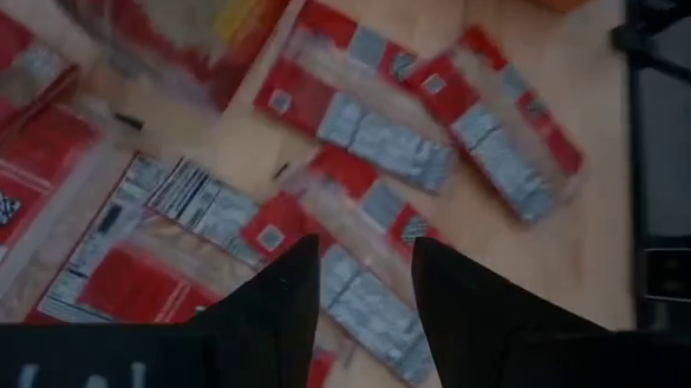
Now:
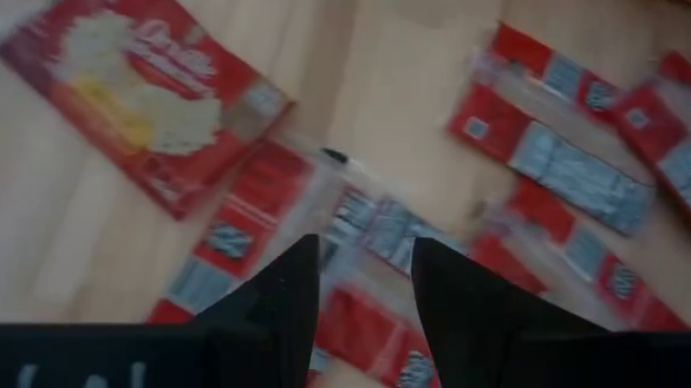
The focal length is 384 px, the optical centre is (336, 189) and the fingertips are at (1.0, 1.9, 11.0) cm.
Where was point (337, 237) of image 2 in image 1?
[122, 199]
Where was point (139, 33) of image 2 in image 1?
out of view
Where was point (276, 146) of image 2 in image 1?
[59, 111]
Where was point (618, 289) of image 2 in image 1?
[410, 239]
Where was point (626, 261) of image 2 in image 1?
[425, 214]
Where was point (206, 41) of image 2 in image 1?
out of view
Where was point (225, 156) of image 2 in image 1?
out of view
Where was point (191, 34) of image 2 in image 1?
out of view
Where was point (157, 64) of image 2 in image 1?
out of view
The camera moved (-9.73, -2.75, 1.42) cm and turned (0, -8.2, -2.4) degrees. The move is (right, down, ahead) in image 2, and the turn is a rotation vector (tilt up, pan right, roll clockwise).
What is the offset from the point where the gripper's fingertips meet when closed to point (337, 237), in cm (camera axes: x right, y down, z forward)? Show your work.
In image 1: (122, 199)
Lens distortion: small
Without the rotation = (122, 199) rotated by (0, 8.2, 2.4) degrees = (189, 191)
Parallax in x = 189 - 337 = -148 px
Pixels from centre = 189 - 336 = -147 px
Depth = (focal length * move right - pixels from centre * move ahead) / parallax = (384 * (-9.73) - (-147) * 1.42) / (-148) = (-3736.32 - (-208.74)) / (-148) = -3527.58 / (-148) = 23.8 cm
Right of the camera = (x - centre x) * depth / focal length = (337 - 336) * 23.8 / 384 = 0.1 cm
Down from the camera = (y - centre y) * depth / focal length = (237 - 189) * 23.8 / 384 = 3.0 cm
Offset = (right, down, depth) - fingertips = (0.1, 3.0, 23.8) - (1.0, 1.9, 11.0) = (-0.9, 1.1, 12.8) cm
Would the fingertips close on that exact spot? no
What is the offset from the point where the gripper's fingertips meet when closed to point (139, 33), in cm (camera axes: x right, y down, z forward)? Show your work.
In image 1: out of view, so can't triangulate
Depth by eye: about 24.0 cm
Right of the camera: about -12.5 cm
Down from the camera: about -9.9 cm
Offset = (right, down, depth) - fingertips = (-12.5, -9.9, 24.0) - (1.0, 1.9, 11.0) = (-13.5, -11.8, 13.0) cm
Would the fingertips close on that exact spot? no
